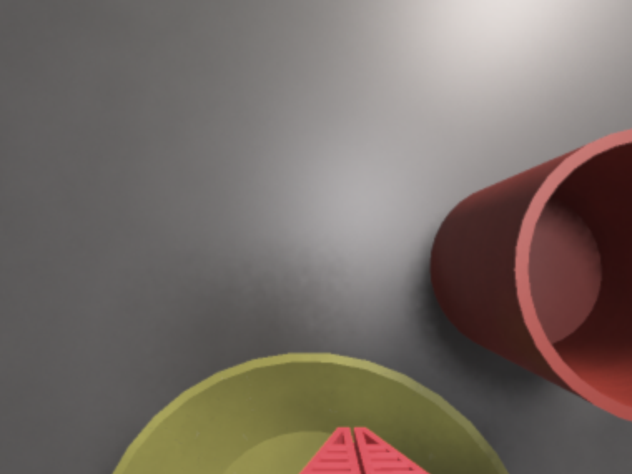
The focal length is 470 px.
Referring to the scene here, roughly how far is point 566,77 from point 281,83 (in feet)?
0.40

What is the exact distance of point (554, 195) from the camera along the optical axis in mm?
190

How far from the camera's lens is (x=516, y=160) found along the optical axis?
0.647 ft

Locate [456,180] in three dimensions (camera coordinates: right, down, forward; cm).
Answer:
(5.9, -2.4, 19.7)

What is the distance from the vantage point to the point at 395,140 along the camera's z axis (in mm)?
198

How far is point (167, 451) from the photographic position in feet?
0.57

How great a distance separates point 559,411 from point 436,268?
0.251 feet

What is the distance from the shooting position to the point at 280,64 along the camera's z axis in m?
0.20

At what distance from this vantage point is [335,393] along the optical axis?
0.582ft

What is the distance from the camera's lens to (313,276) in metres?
0.20

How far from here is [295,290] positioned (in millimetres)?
195

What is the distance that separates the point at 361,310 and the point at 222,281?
5.9 centimetres

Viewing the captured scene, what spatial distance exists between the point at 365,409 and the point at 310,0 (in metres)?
0.17

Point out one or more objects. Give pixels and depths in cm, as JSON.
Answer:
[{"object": "mug", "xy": [602, 273], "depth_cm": 19.0}]

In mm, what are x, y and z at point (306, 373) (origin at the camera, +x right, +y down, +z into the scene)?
(-3, 49, 172)
